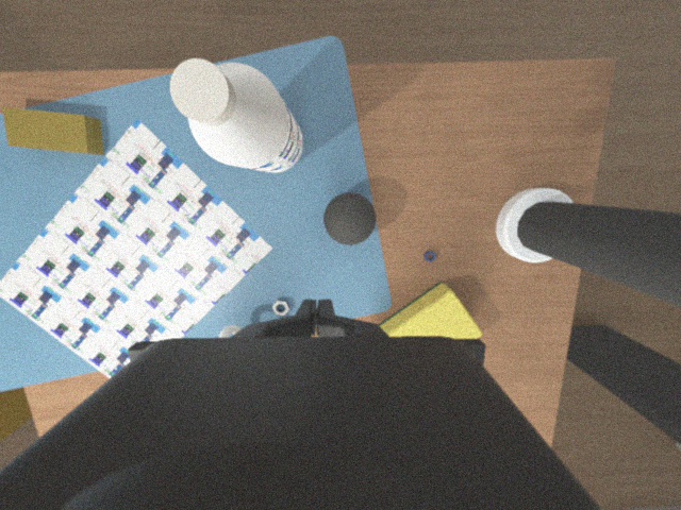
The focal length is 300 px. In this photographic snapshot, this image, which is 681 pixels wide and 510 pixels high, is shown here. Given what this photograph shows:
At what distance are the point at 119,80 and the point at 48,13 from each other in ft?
4.16

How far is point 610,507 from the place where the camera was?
166.0cm

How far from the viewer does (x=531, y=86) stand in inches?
13.52

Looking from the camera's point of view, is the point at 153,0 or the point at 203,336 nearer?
the point at 203,336

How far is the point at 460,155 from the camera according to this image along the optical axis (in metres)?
0.36

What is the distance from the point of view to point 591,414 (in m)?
1.51

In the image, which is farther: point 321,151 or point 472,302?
point 472,302

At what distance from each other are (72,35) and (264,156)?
4.742 ft

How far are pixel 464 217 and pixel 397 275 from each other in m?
0.11

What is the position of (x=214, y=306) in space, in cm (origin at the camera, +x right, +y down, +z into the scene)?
(-16.6, 6.8, 39.7)

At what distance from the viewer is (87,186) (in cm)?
35.8

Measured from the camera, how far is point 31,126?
0.32m

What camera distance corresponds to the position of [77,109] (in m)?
0.34

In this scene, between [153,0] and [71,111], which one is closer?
[71,111]

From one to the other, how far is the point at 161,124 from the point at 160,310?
0.758 ft

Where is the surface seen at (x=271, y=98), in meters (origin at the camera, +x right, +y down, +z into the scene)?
(-0.047, -0.107, 0.205)

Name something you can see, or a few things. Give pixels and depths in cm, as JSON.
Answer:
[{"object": "sponge", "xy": [433, 317], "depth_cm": 36.6}, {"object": "bottle", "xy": [249, 120], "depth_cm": 18.9}, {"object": "block", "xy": [52, 131], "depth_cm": 32.2}, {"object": "nut", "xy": [281, 310], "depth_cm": 39.6}, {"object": "ball", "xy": [349, 218], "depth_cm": 31.4}]

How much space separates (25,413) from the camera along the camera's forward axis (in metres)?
1.37
